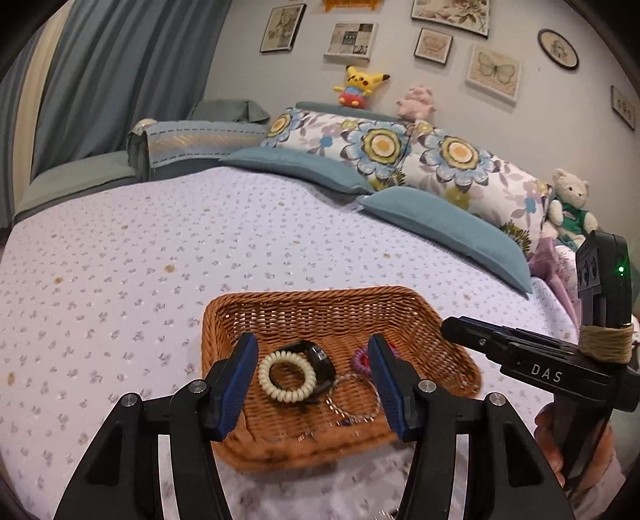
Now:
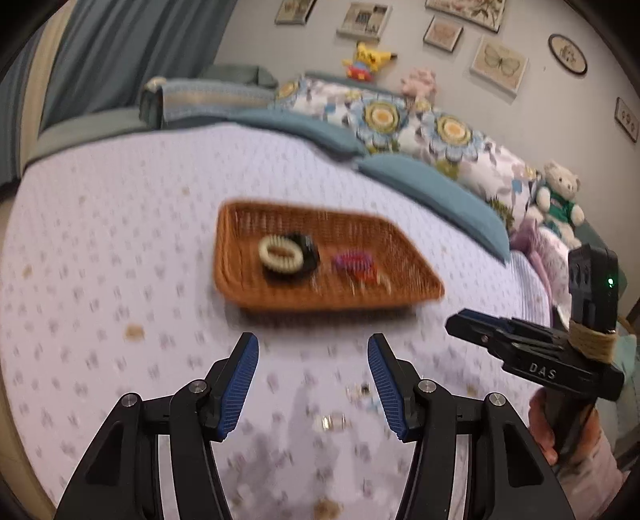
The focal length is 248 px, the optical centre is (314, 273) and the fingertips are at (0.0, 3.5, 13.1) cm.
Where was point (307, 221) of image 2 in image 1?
[315, 310]
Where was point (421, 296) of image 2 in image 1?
[455, 386]
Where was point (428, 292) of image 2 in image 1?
[463, 381]
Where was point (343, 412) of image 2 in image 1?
out of view
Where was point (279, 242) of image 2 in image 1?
[283, 359]
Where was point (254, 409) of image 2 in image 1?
out of view
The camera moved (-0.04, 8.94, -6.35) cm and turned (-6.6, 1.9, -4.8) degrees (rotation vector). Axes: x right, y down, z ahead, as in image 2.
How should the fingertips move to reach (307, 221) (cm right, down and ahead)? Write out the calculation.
Match in image 1: (315, 310)
Lens distortion: small
With the camera's turn undone = (315, 310) rotated by (6.6, -1.9, 4.8) degrees = (305, 281)
Parallax in y = 281 - 221 = 60 px
Pixels from centre = 281 - 273 = 8 px
Depth = (focal length · move down - pixels from centre · move ahead) / parallax = (248 · 8.94 - 8 · (-6.35)) / 60 = (2217.12 - (-50.8)) / 60 = 2267.92 / 60 = 37.8 cm
Right of the camera ≈ -1.2 cm
Down from the camera ≈ -8.0 cm
Offset = (right, down, depth) - fingertips = (-1.2, -8.0, 37.8) - (0.0, 3.5, 13.1) = (-1.2, -11.5, 24.7) cm
Between the fingers? no
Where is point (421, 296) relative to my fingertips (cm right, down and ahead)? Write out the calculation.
Match in image 1: (455, 386)
Lens distortion: too large to triangulate
Depth by eye ≈ 27.8 cm
Right of the camera ≈ 12.9 cm
Down from the camera ≈ 2.7 cm
Offset = (right, down, depth) - fingertips = (12.9, 2.7, 27.8) - (0.0, 3.5, 13.1) = (12.9, -0.8, 14.7) cm
Between the fingers? no
